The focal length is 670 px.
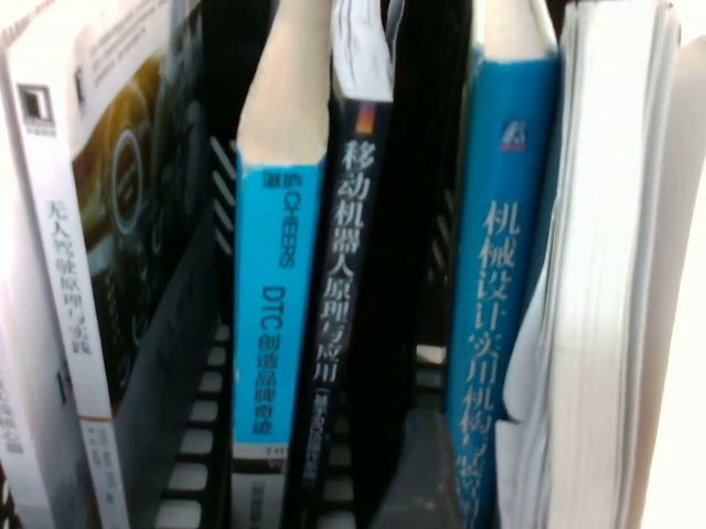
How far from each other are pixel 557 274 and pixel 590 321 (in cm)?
1.2

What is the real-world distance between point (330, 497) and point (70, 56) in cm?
26.1

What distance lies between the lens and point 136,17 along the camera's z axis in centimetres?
24.8

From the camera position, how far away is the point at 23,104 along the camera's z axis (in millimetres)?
176

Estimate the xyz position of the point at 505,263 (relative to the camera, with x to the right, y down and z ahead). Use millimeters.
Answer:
(44, -4, 189)

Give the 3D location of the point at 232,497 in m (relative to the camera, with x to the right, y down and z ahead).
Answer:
(-0.043, 0.080, 0.246)

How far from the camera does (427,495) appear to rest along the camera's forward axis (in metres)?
0.09

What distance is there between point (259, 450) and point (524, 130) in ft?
0.46

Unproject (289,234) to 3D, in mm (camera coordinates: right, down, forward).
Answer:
(-17, -12, 181)

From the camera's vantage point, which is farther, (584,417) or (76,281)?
(76,281)

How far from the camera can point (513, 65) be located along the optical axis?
15.7 cm

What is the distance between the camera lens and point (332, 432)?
27.2 cm

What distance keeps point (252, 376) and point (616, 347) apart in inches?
4.40

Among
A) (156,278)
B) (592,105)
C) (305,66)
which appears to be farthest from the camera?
(156,278)

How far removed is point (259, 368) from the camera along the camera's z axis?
0.688ft

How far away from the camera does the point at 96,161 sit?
21.3 cm

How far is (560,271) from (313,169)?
67mm

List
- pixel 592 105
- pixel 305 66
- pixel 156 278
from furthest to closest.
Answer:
pixel 156 278 → pixel 305 66 → pixel 592 105

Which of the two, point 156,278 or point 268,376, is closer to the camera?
point 268,376

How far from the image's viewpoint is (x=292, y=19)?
23.8cm

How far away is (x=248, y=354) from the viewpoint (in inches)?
8.10

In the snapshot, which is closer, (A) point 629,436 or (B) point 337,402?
(A) point 629,436
